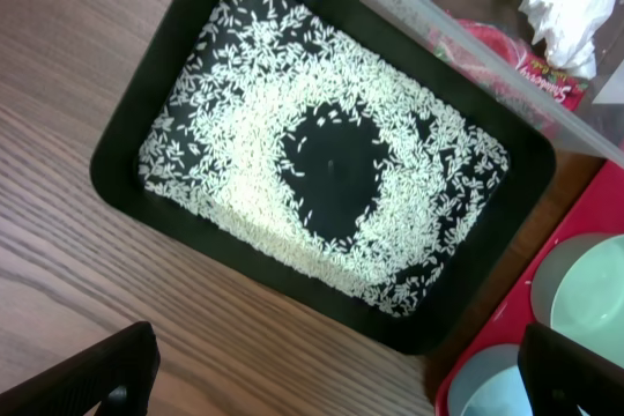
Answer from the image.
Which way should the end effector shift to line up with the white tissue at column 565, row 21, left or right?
right

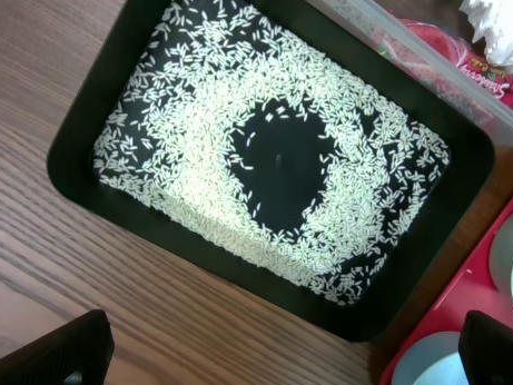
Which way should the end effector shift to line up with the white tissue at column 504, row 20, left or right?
right

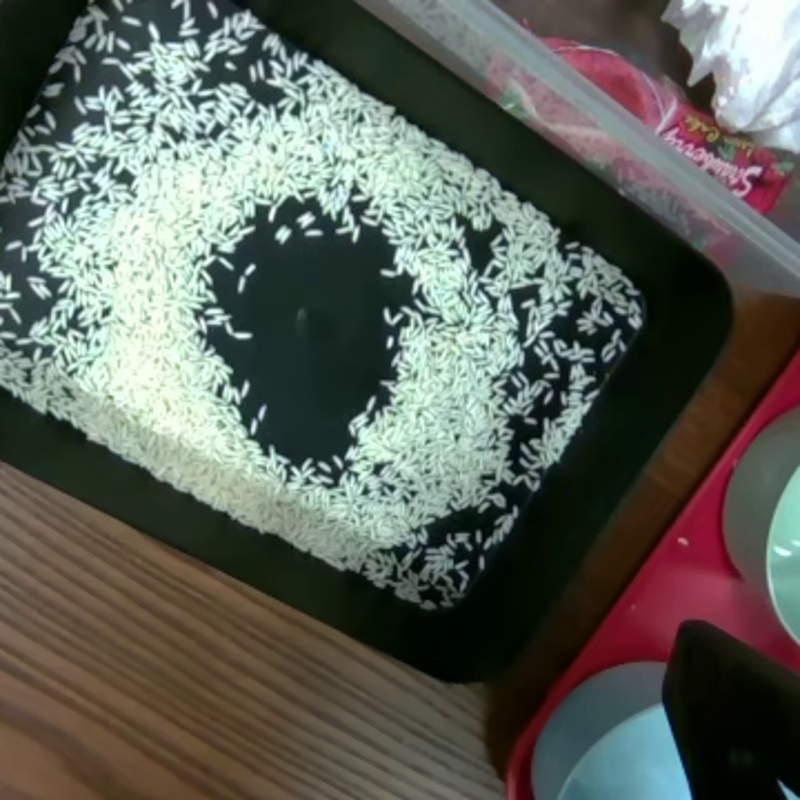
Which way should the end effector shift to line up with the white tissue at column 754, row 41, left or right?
right

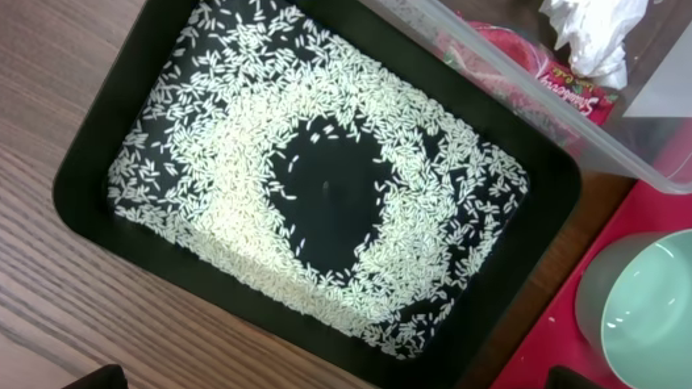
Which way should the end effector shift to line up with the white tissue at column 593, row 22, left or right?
right

